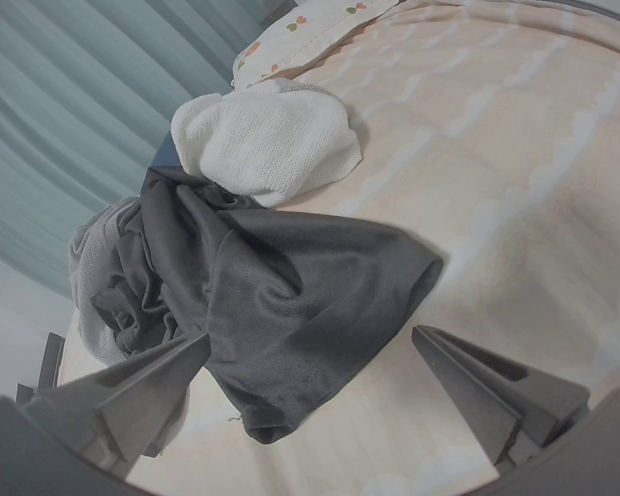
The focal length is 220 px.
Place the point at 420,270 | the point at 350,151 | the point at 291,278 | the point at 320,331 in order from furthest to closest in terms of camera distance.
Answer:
the point at 350,151, the point at 291,278, the point at 320,331, the point at 420,270

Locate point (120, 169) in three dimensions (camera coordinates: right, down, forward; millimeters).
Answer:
(-1256, -485, 1116)

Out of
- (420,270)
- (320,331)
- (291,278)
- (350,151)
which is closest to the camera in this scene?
(420,270)

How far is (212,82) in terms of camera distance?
98.4 centimetres

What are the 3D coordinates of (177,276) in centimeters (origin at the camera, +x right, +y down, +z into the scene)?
(-10.1, 2.3, 15.5)

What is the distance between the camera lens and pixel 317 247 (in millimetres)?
139

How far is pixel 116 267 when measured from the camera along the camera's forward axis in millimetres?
203

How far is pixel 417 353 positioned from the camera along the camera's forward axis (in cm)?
9.5

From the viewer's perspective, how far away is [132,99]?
2.832 feet

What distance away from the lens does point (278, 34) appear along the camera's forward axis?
1.087ft

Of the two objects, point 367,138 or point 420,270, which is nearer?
point 420,270

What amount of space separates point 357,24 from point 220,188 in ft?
1.457

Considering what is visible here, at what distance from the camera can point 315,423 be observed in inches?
4.09

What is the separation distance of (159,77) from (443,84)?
1404 mm

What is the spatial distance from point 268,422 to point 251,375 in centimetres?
2.8

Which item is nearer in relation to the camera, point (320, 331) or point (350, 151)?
point (320, 331)

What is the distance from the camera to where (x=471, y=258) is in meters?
0.097

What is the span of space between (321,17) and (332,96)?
1.132 feet

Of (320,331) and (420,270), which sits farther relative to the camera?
(320,331)

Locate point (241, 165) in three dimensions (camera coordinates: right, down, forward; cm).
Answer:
(-5.4, -6.4, 16.3)

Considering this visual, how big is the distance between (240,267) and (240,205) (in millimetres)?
64

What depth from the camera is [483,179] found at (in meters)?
0.107

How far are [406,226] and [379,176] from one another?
0.049m
